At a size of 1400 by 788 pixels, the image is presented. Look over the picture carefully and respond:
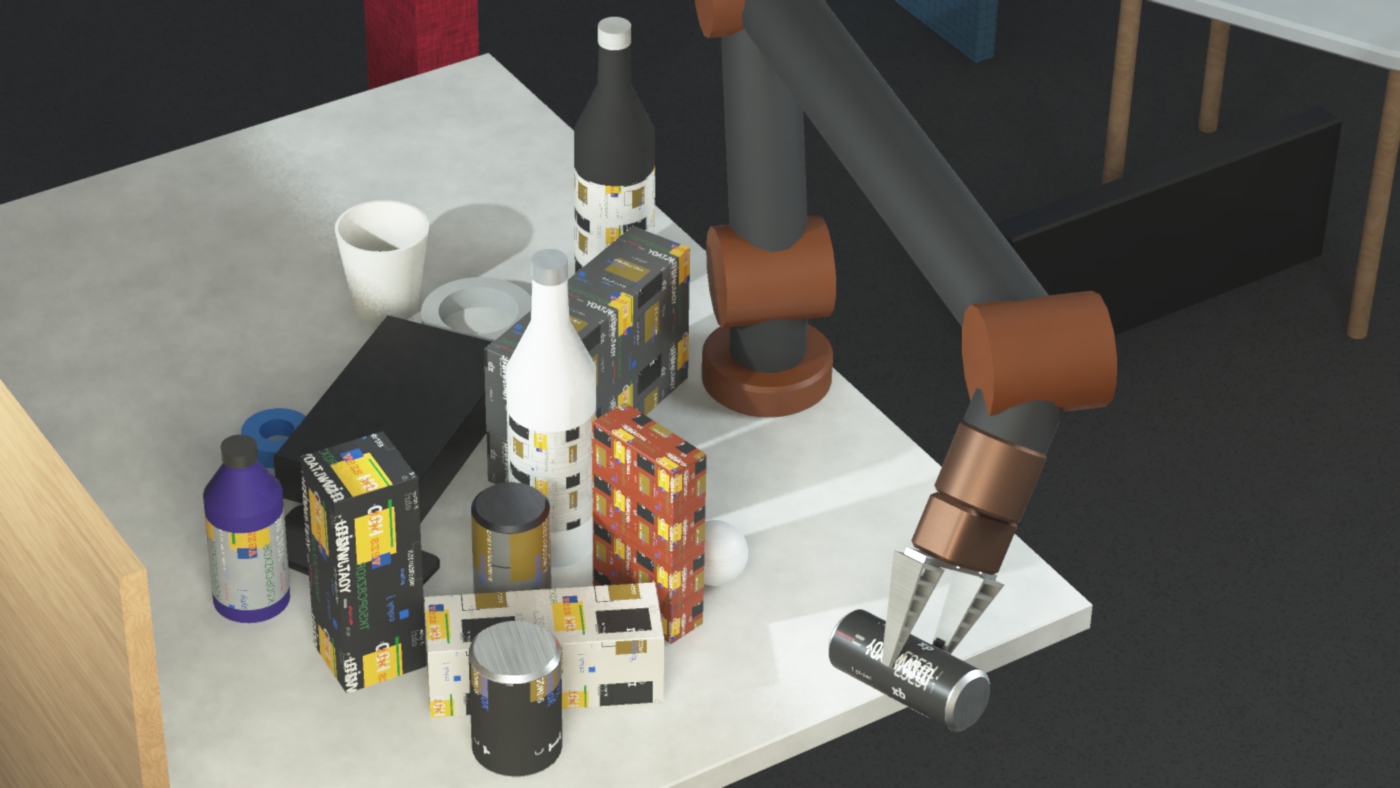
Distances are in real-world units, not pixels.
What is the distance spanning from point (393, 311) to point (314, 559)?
483 millimetres

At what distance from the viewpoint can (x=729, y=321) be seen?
10.026 feet

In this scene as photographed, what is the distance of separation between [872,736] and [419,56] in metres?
1.012

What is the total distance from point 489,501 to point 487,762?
22.7cm

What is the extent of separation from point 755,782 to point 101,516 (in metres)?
1.729

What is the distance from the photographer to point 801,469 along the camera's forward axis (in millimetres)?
3054

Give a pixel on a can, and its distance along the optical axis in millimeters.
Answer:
[515, 698], 2673 millimeters

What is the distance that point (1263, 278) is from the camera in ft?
15.639

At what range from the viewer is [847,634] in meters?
2.723

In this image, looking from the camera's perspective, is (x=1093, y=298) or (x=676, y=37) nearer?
(x=1093, y=298)

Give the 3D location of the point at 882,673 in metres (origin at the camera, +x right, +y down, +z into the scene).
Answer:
(0.146, 0.223, 2.697)

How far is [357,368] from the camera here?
10.123 feet

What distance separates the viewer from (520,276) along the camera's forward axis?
328.6 cm

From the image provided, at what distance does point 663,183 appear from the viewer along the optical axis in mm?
4934

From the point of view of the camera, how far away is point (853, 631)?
107.16 inches

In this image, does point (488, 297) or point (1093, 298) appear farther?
point (488, 297)

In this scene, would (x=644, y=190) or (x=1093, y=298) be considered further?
(x=644, y=190)

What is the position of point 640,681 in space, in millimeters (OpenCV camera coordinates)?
(-49, 237, 2787)
